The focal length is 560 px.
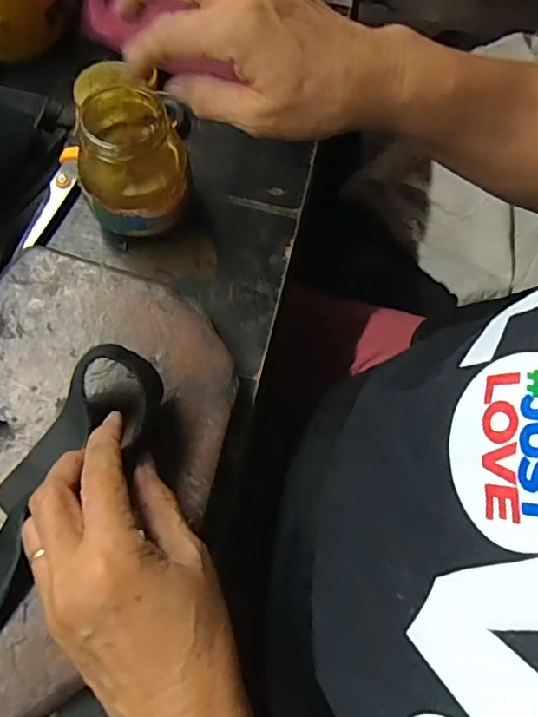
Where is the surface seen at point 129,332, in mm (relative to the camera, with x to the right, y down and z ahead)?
(-87, -17, 340)

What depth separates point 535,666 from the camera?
175 mm

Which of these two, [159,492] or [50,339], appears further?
[50,339]

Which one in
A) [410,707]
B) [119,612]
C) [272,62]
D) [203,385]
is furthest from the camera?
[203,385]

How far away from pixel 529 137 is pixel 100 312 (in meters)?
0.27

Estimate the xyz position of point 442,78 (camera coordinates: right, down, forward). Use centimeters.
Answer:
(8.8, -14.4, 28.3)

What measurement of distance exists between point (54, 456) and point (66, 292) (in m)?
0.10

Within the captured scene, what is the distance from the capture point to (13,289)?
344 millimetres

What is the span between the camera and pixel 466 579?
212 mm

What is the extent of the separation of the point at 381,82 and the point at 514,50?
1.798ft

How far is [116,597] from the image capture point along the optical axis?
0.23m

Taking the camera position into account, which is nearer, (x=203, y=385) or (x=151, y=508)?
(x=151, y=508)

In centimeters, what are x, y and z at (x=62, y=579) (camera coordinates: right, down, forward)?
(-8.7, 9.2, 23.7)

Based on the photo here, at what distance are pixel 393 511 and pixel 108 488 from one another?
0.420 feet

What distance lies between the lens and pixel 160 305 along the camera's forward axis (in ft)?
1.13

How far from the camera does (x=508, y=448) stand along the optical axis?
0.705 ft

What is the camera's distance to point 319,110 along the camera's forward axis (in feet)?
0.90

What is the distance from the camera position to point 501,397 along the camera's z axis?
0.22 meters

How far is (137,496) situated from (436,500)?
0.14 metres

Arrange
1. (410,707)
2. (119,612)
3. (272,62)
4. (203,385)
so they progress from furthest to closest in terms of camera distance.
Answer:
(203,385) → (272,62) → (119,612) → (410,707)

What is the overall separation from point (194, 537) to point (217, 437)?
6.5 cm

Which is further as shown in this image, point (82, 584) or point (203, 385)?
point (203, 385)

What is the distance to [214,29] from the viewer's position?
25.6cm
